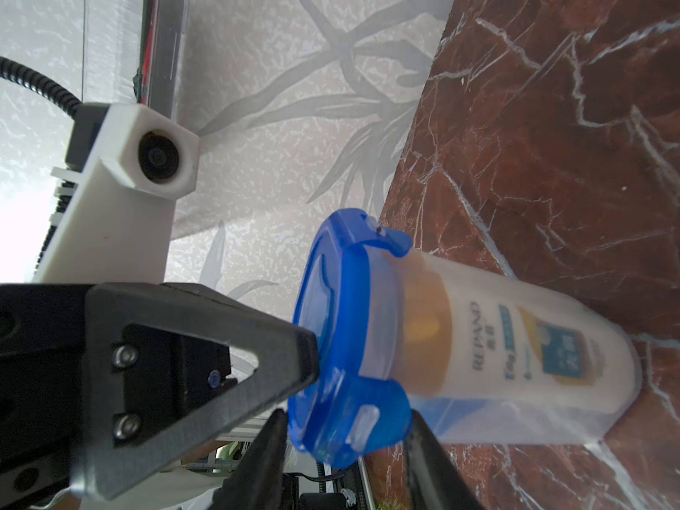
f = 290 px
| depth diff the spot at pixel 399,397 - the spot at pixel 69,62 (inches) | -12 |
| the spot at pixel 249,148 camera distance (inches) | 18 |
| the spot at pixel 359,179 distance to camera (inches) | 20 |
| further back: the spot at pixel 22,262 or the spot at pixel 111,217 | spot at pixel 22,262 |
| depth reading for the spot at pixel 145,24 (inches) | 12 |
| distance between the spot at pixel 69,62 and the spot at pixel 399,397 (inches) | 22 |
